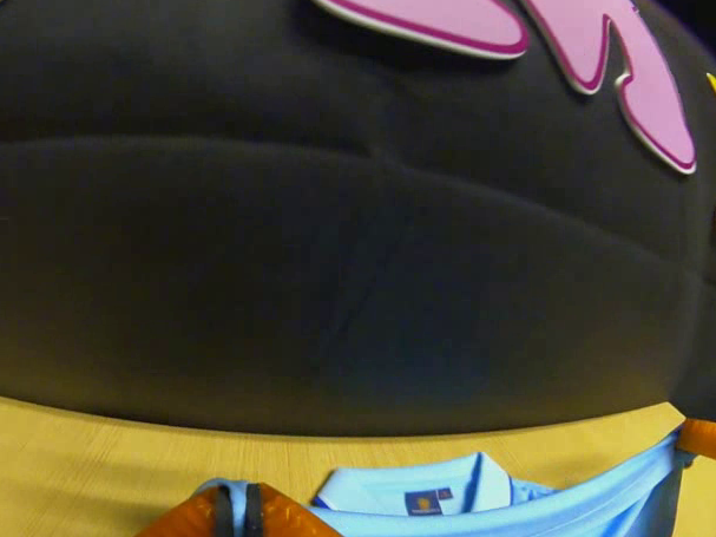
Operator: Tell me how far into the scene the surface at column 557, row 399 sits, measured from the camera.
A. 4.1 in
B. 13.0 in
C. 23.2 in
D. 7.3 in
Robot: B.
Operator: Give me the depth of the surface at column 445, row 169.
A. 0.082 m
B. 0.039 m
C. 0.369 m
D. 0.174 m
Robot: D.
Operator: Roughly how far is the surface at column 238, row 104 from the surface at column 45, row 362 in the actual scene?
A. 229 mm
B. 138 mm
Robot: A.
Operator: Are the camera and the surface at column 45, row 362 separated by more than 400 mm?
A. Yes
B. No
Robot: B.
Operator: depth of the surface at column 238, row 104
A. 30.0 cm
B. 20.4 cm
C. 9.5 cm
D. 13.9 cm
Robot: D.
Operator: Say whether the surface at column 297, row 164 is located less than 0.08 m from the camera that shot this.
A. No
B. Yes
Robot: A.
